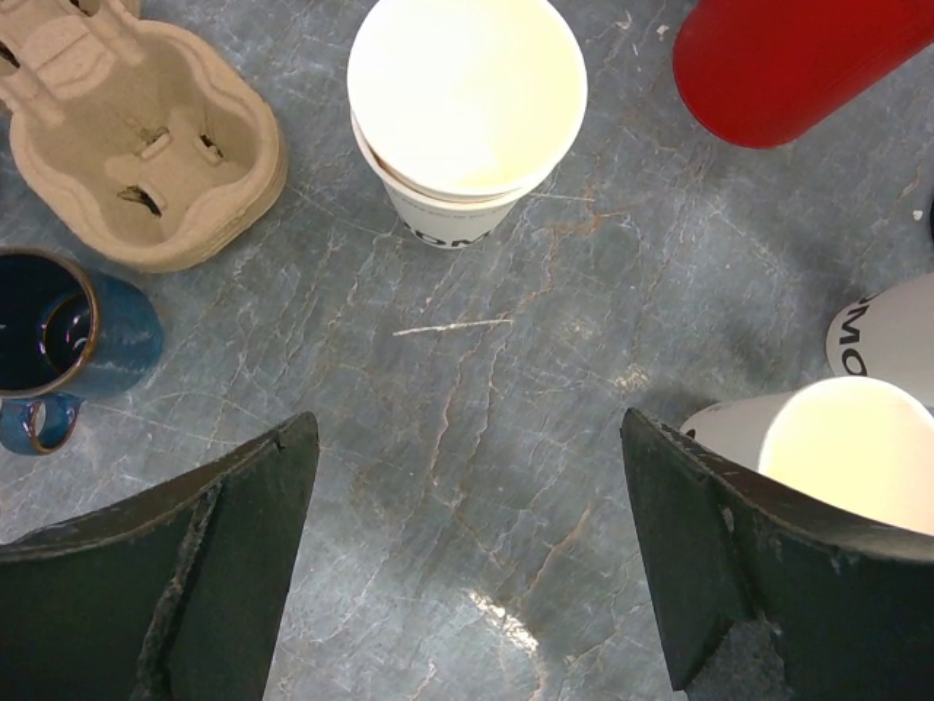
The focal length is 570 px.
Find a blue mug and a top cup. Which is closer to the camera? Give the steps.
Blue mug: pixel (105, 354), depth ≈ 24.7 cm
Top cup: pixel (469, 88), depth ≈ 22.0 cm
Comparison: 22.0 < 24.7
Closer: top cup
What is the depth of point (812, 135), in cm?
36.5
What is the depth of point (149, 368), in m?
0.302
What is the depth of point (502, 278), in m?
0.337
